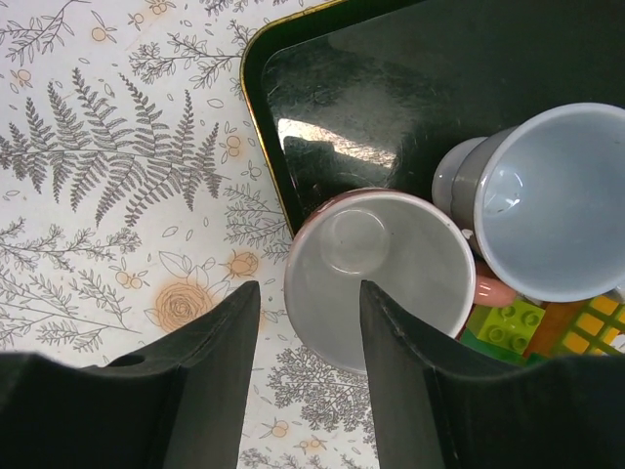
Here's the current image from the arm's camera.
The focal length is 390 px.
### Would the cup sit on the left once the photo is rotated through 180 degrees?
Yes.

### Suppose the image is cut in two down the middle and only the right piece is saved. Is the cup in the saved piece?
Yes.

